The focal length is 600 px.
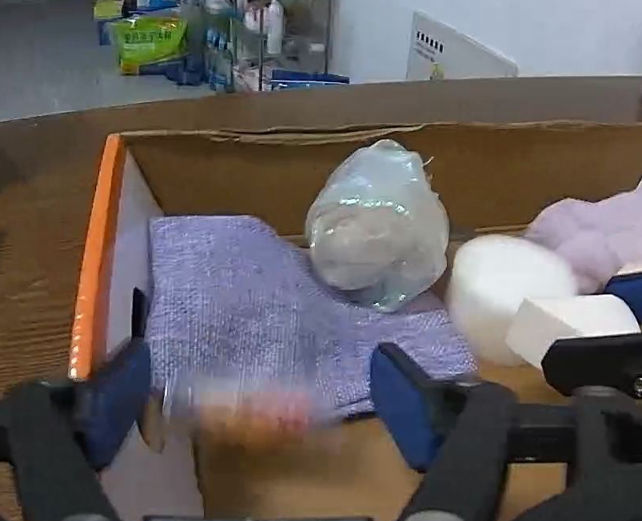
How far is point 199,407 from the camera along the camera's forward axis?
0.185 m

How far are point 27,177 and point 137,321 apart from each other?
0.214 m

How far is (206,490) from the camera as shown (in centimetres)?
19.3

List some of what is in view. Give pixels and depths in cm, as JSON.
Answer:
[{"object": "snack packet", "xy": [241, 407], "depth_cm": 19.2}, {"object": "box", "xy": [97, 252], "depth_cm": 18.3}]

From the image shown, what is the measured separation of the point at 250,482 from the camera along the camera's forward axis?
19.8 centimetres

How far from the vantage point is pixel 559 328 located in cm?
18.1

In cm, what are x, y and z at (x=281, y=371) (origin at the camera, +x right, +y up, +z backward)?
(-1.4, -3.9, -20.7)

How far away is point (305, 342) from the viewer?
22.1 centimetres

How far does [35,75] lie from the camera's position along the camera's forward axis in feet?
8.197

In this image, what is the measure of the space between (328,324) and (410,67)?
135.9 cm

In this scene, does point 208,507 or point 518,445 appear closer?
point 518,445

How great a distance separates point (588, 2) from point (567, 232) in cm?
85.0

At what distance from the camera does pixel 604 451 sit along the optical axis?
0.255 ft

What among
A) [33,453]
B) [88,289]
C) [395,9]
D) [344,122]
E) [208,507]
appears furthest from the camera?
[395,9]

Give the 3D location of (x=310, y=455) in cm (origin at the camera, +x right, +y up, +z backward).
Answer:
(-0.3, -7.1, -20.9)

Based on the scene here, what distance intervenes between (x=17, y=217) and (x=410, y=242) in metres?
0.226

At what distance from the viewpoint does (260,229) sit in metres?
0.243

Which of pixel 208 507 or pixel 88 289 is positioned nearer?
pixel 88 289
